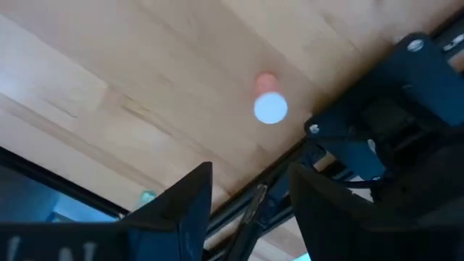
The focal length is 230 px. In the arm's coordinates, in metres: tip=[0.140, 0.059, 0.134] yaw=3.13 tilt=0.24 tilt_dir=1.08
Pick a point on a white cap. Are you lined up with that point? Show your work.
White cap: at (271, 108)
Where the gripper would land: (259, 68)
Gap right in the image ≈ 0.011 m
Gap up in the image ≈ -0.012 m
Image right, in the arm's axes = (cos(yaw), sin(yaw)) = (cos(3.13), sin(3.13)) = (-1.000, 0.012)
Image up, in the arm's axes = (-sin(yaw), cos(yaw)) = (-0.012, -1.000)
Move = gap right × image right + gap up × image up = 0.011 × (-1.000, 0.012) + (-0.012) × (-0.012, -1.000) = (-0.011, 0.012) m
Target = tip + move = (0.140, 0.059) + (-0.011, 0.012) = (0.129, 0.071) m
Length of the move = √((-0.011)² + 0.012²) = 0.016 m
Lined up (within 0.02 m)? 0.016 < 0.02, so yes
